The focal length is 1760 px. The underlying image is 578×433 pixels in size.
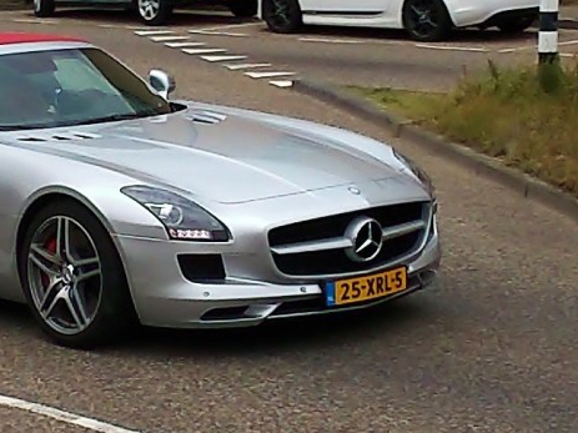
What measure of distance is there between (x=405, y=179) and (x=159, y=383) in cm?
171

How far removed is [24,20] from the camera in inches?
1011

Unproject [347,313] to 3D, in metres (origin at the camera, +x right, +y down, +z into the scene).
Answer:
(0.27, 0.45, 8.27)

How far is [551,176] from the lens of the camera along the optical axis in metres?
11.6

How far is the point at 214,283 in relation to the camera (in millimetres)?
7339

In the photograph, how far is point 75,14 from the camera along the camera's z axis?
26665 mm

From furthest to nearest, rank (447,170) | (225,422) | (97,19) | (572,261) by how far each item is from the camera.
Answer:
(97,19)
(447,170)
(572,261)
(225,422)

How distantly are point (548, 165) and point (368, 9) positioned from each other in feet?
34.8

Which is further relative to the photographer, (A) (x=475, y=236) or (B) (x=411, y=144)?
(B) (x=411, y=144)

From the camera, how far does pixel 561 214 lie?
11.0 meters

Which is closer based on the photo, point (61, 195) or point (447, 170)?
point (61, 195)

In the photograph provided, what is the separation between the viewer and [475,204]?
1133 cm

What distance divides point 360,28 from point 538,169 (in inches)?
435

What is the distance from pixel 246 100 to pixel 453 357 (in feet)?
29.5

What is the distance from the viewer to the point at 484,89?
14.1 m

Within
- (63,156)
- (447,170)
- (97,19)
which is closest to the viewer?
(63,156)

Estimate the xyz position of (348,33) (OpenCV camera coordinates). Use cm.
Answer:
(78, -241, 2315)

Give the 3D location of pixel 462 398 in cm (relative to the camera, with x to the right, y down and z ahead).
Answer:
(66, 70, 695)

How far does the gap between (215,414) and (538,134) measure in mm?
6126

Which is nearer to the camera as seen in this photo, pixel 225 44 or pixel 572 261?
pixel 572 261

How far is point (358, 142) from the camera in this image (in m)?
8.75

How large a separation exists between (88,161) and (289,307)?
113 cm

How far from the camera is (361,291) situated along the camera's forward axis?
7645mm
